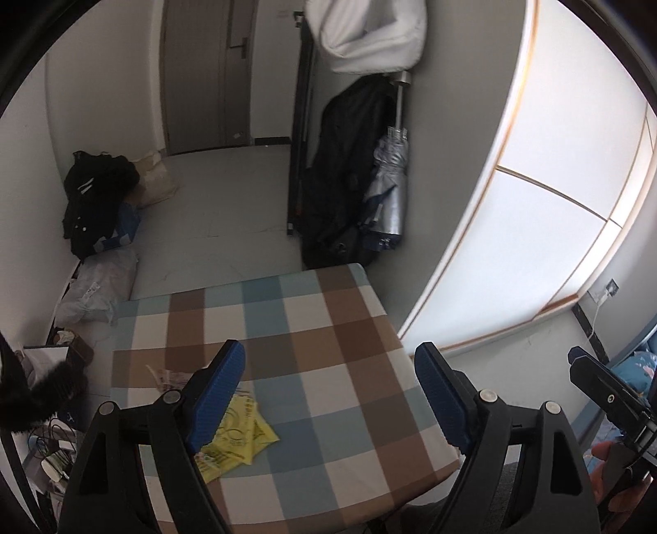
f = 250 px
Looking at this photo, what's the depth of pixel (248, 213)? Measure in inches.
50in

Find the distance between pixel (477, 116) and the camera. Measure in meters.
0.23m

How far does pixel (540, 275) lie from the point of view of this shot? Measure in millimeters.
518mm

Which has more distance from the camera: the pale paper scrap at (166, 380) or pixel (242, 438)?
the pale paper scrap at (166, 380)

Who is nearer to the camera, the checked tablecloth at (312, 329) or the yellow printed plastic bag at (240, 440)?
the yellow printed plastic bag

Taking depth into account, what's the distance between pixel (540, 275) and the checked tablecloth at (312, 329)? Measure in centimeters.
64cm

